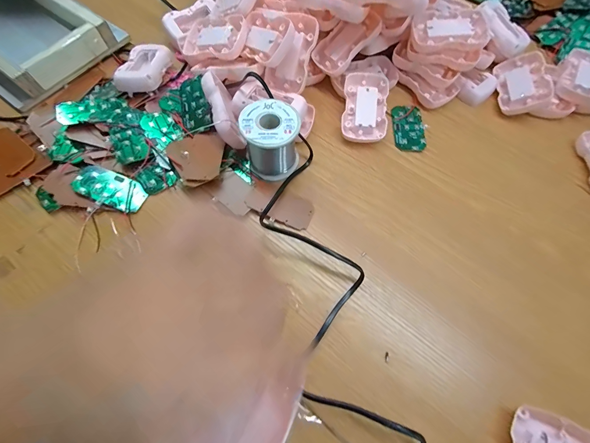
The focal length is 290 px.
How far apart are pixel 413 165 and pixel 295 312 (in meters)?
0.226

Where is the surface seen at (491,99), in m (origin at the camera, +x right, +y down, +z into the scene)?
(0.268, -0.166, 0.397)

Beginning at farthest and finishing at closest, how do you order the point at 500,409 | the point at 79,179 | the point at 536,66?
1. the point at 536,66
2. the point at 79,179
3. the point at 500,409

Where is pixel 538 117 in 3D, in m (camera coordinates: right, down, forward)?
(0.327, -0.139, 0.391)

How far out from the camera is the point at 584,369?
0.260 meters

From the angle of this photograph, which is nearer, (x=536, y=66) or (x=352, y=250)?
(x=352, y=250)

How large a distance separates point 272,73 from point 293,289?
26.9cm

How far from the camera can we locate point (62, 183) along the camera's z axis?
31.4 centimetres

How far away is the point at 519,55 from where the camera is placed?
15.60 inches

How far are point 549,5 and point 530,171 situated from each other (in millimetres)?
312

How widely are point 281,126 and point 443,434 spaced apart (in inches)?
12.14

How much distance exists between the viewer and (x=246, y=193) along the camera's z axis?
0.321 meters

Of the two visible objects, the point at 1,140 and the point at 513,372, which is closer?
the point at 513,372

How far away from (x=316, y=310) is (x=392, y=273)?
0.087m

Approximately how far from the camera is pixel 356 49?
1.221ft

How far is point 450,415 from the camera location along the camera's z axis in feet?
0.804

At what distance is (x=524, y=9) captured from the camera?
18.17 inches

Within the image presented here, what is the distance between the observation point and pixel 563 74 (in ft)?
1.252

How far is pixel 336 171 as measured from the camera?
350 millimetres

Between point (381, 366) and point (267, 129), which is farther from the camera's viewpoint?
point (267, 129)

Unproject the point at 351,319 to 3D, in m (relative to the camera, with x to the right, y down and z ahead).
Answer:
(0.054, 0.093, 0.277)

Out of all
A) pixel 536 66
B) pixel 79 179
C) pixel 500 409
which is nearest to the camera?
pixel 500 409

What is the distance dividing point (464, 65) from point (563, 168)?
174 millimetres
